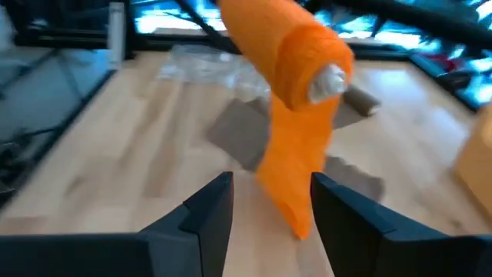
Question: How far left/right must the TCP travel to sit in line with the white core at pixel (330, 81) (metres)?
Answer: My estimate is 0.020 metres right.

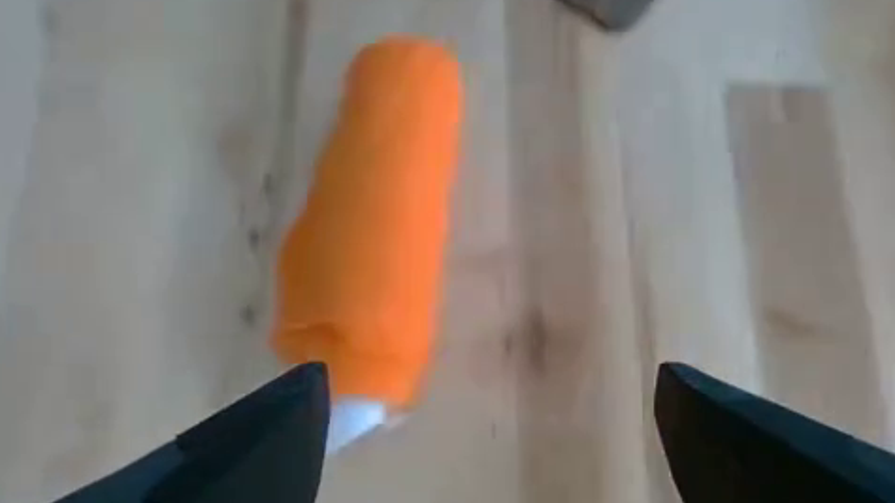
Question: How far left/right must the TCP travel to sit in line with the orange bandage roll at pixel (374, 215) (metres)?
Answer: My estimate is 0.029 metres left.

